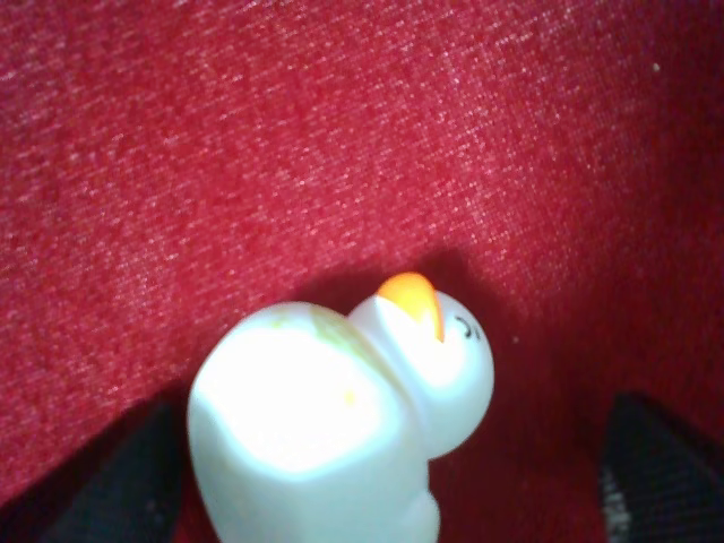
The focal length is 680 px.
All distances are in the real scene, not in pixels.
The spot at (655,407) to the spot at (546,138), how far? They're about 0.047m apart.
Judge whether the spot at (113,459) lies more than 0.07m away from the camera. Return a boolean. true
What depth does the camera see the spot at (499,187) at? Around 0.116m.
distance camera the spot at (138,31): It's about 0.109m away.
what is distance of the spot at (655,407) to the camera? 0.112m or so.
